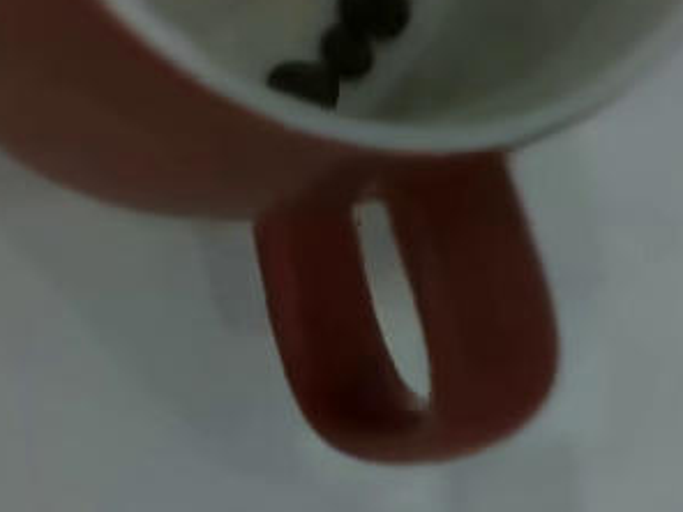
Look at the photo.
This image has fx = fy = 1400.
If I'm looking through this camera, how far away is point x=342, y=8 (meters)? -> 0.237
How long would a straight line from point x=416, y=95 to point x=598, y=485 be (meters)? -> 0.082
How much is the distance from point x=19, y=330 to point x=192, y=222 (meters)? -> 0.033
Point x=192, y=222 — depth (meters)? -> 0.227
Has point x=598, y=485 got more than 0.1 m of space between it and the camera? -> yes
